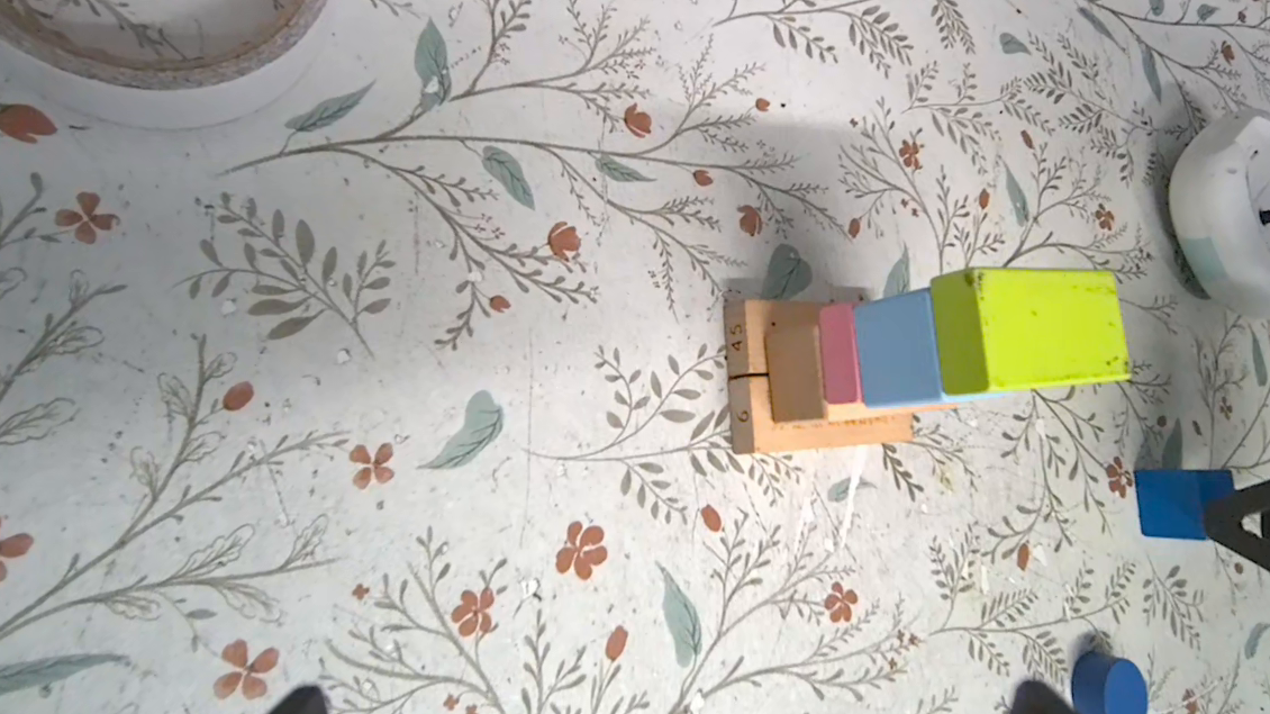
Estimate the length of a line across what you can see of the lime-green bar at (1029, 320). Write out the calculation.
True size ~ 2.9 cm
Edges: (1024, 270), (1036, 388)
Size in pixels = sqrt((1036 - 1024)**2 + (388 - 270)**2) = 119 px
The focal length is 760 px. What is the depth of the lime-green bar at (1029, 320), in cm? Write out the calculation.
Distance = focal length * true size / size in pixels = 760 * 2.9 / 119 = 18.5 cm
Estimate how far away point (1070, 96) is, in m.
0.408
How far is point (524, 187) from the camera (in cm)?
25.2
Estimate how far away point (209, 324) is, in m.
0.202
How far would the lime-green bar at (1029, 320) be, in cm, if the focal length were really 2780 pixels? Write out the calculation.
Distance = focal length * true size / size in pixels = 2780 * 2.9 / 119 = 67.7 cm
